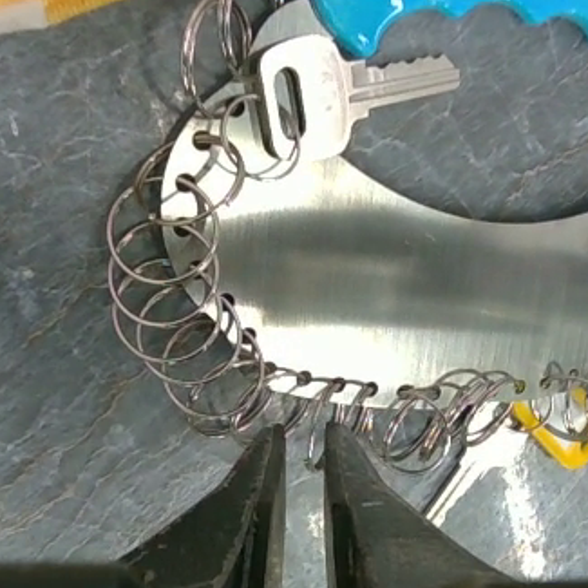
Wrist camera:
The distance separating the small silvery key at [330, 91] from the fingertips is 7.4 cm.
